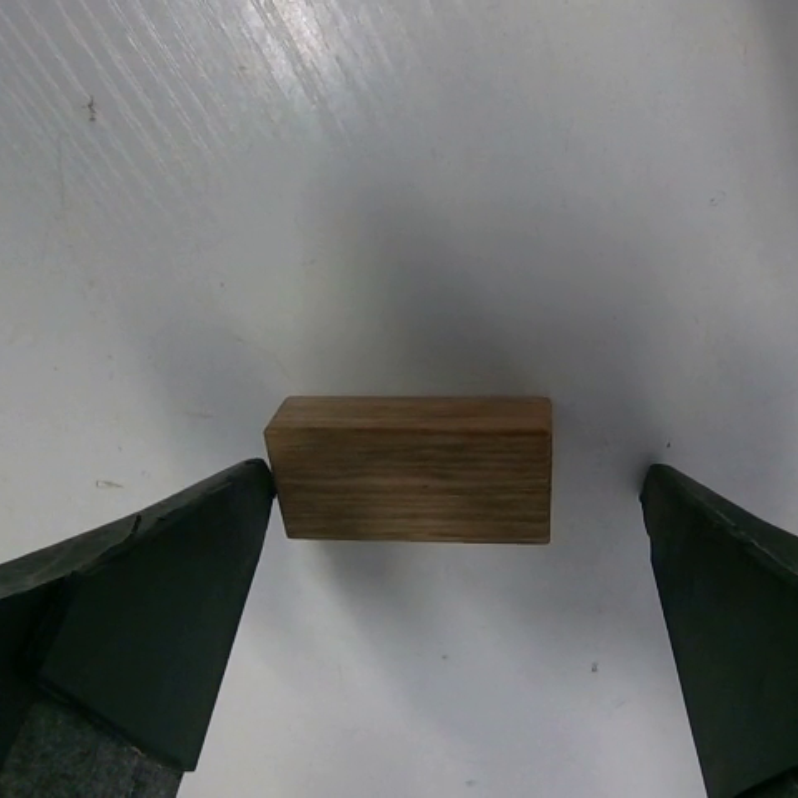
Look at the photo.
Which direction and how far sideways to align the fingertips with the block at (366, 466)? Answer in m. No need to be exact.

0.02 m left or so.

